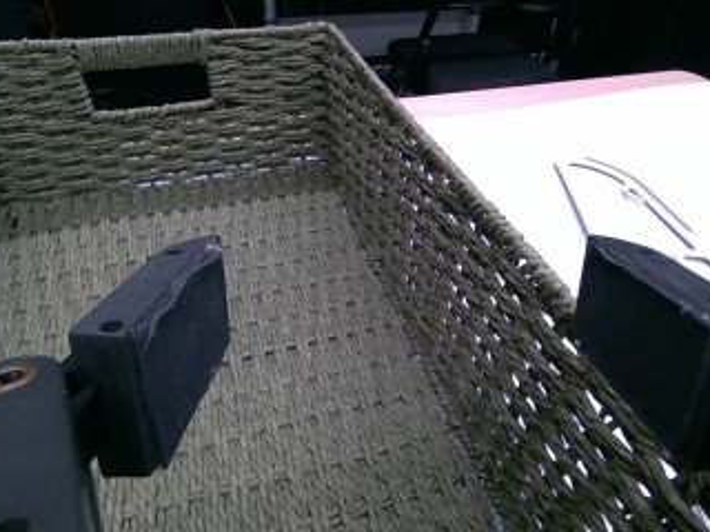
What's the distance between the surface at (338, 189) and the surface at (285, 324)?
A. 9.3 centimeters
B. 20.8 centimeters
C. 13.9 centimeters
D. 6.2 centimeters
C
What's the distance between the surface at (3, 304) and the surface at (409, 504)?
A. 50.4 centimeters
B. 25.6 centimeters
B
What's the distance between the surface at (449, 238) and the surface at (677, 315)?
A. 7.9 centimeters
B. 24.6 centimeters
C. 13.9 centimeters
C
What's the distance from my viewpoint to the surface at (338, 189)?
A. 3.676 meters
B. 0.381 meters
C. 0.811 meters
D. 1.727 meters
B
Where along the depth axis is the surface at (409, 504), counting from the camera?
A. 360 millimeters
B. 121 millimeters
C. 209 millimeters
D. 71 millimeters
C
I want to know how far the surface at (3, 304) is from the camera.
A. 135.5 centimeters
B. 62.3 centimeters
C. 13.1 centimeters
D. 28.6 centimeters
D
